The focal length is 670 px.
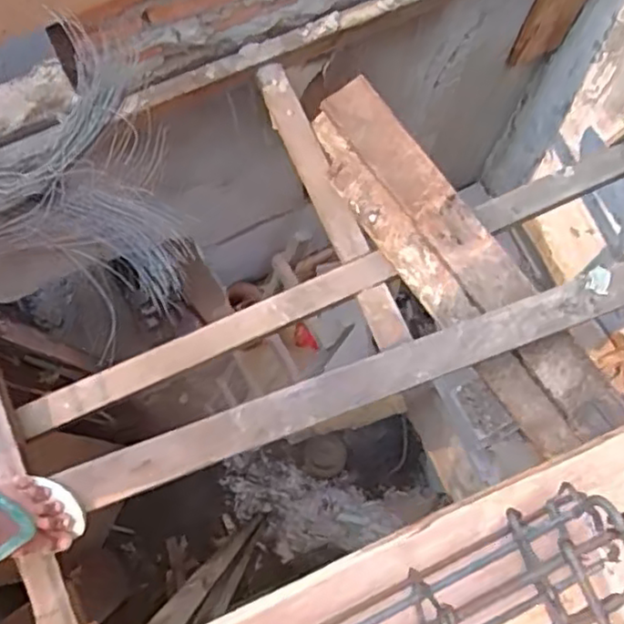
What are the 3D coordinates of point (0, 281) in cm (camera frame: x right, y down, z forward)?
(-82.9, -8.0, 177.9)

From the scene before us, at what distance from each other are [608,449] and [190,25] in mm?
953

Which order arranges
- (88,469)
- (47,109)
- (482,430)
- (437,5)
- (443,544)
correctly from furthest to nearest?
(482,430), (437,5), (47,109), (88,469), (443,544)

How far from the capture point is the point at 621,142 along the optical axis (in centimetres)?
130.3

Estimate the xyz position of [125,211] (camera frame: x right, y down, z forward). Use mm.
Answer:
(-156, -84, 557)

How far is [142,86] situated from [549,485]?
3.311ft

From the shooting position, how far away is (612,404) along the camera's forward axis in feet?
3.64

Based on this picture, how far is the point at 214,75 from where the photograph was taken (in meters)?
1.28

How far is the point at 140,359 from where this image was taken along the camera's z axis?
4.016 feet

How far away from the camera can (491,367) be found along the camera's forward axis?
1167 millimetres

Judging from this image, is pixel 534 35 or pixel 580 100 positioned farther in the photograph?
pixel 580 100

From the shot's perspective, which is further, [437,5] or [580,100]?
[580,100]

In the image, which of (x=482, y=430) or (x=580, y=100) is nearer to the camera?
(x=580, y=100)

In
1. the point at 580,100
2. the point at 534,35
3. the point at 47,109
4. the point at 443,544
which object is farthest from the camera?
the point at 580,100

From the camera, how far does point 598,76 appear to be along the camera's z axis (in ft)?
5.94

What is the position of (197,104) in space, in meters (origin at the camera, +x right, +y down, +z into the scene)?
(-0.241, -0.437, 1.395)

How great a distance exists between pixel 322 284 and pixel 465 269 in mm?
261

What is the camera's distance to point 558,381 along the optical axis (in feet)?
3.72

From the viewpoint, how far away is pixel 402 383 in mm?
1052

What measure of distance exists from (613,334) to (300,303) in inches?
58.59

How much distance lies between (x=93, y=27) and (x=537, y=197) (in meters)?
0.81

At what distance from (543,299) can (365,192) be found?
372 mm

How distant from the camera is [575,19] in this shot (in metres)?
1.81
